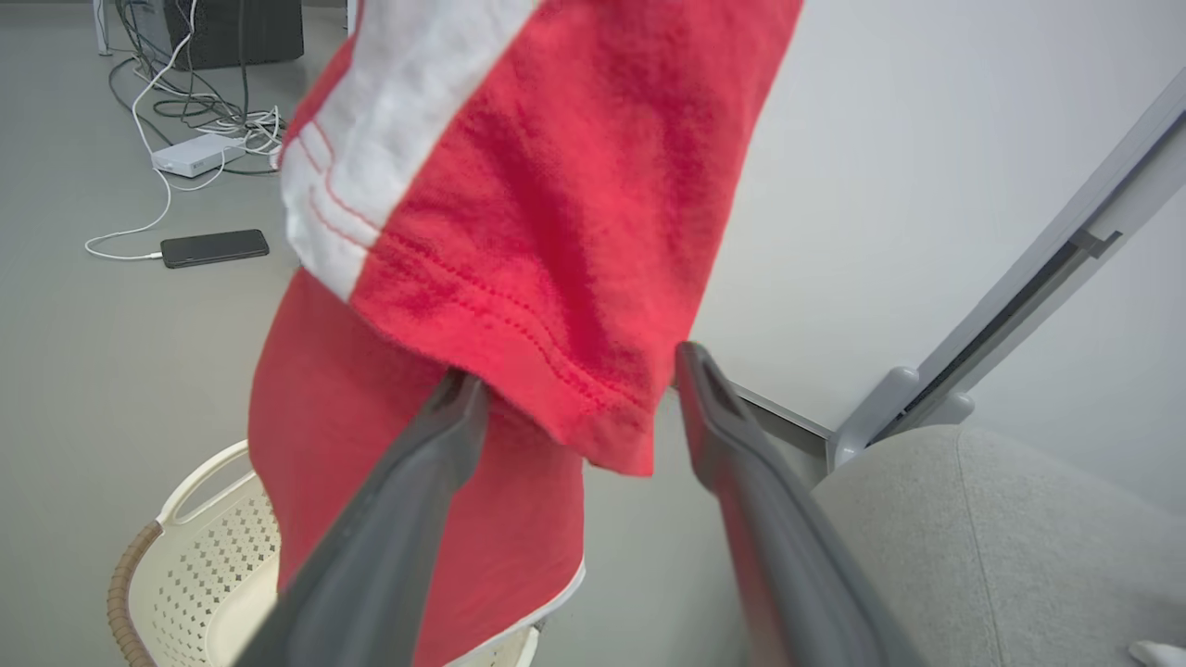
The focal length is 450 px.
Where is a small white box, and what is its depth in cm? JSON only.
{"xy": [187, 158], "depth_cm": 95.2}
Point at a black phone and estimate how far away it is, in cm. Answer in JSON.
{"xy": [191, 251], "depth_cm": 76.8}
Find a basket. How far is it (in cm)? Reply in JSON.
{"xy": [191, 594], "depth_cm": 36.5}
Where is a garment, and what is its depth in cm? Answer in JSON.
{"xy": [516, 142], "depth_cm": 8.2}
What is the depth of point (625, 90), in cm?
8.3
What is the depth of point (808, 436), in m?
0.83
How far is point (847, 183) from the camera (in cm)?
55.1
